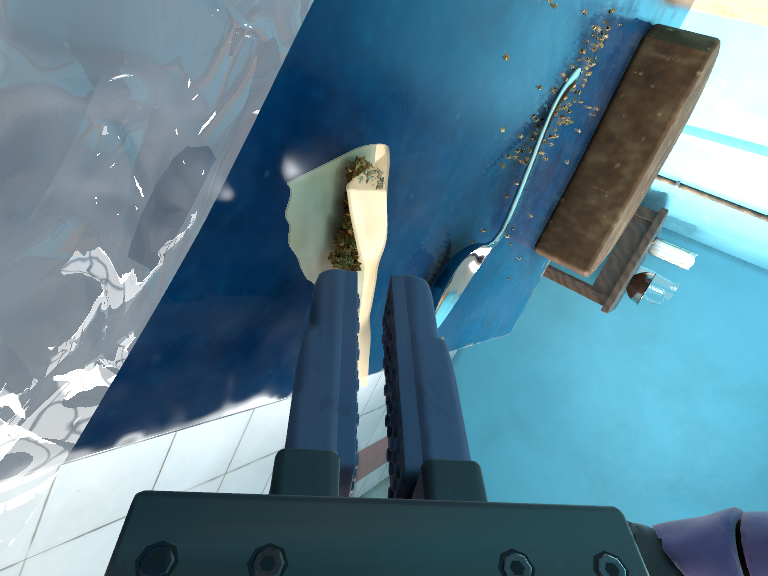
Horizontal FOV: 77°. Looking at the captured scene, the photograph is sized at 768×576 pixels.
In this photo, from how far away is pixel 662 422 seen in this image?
9.167 ft

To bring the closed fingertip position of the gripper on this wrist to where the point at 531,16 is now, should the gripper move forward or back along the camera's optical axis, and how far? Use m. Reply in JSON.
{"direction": "forward", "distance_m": 0.032}

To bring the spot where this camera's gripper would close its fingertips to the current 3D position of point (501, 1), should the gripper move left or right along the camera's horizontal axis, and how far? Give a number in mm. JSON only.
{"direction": "right", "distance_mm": 38}

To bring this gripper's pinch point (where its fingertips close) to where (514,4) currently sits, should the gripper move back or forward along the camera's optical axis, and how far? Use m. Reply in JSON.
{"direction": "forward", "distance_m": 0.019}

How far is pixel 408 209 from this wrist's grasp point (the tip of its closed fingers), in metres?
0.04

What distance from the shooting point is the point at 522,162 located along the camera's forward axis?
0.22 m

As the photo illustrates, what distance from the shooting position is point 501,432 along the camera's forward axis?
3.22 metres

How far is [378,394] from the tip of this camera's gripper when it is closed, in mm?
2416

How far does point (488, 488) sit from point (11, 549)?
9.111ft

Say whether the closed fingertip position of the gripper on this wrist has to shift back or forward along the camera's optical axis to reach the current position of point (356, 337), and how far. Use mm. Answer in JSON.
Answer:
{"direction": "back", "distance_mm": 24}

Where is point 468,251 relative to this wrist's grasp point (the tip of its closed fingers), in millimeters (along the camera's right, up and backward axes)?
(38, 17, -70)

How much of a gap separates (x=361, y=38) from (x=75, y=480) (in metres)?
1.31

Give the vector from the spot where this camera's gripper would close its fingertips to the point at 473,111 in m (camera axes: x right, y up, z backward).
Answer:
(0.033, 0.061, -0.032)

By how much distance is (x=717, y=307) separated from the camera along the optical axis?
2.68 m

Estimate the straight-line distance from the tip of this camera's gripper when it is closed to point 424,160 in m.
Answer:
0.05

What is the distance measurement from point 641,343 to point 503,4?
3.11 metres

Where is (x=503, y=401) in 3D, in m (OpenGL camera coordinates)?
(0.790, -0.750, -3.214)

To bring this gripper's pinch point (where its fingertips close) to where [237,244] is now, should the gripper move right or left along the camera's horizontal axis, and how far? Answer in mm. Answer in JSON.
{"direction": "left", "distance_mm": 28}

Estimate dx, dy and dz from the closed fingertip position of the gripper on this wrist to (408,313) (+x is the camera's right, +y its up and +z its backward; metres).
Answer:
(0.009, -0.004, 0.017)

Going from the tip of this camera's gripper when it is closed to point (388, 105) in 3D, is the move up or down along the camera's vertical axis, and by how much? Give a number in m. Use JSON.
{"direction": "up", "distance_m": 0.048}
